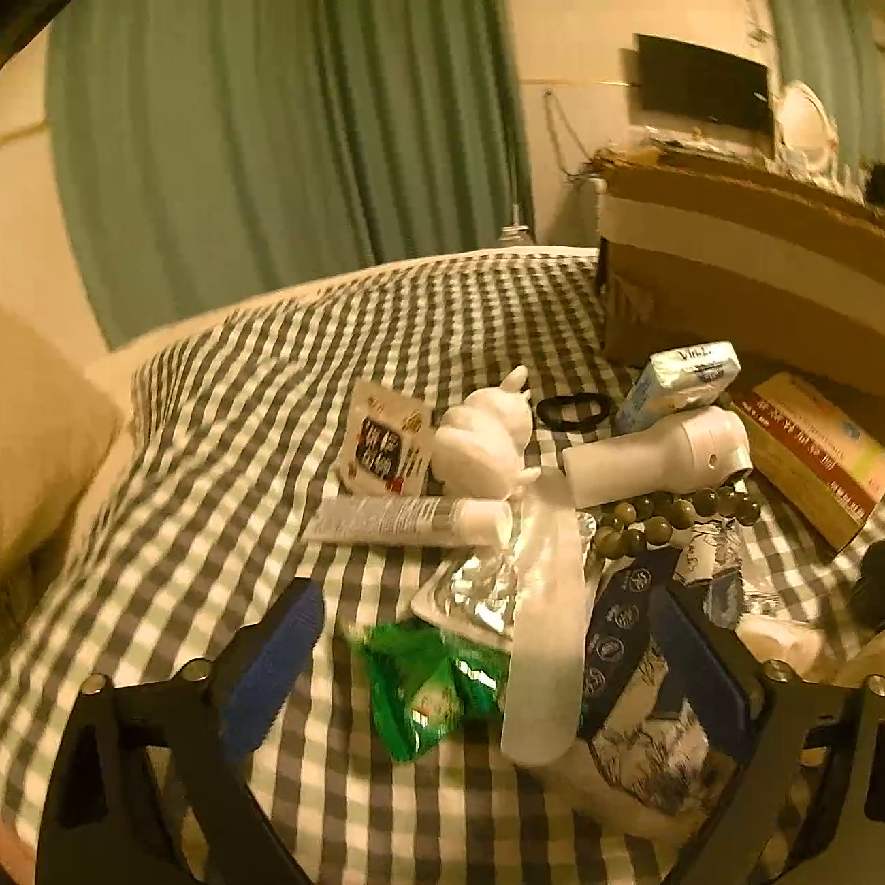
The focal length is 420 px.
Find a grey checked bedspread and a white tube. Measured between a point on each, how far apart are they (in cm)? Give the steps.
Grey checked bedspread: at (193, 545), depth ≈ 15.9 cm
White tube: at (393, 521), depth ≈ 19.4 cm
Offset in the image plane ≈ 9.4 cm
Depth offset = 19.4 − 15.9 = 3.5 cm
Straight-line distance = √(offset in the image plane² + depth offset²) = √(9.4² + 3.5²) = 10.0 cm
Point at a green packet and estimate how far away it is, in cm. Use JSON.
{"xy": [431, 680], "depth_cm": 12.7}
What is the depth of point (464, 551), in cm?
18.7
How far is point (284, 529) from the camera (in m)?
0.214
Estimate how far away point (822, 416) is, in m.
0.192
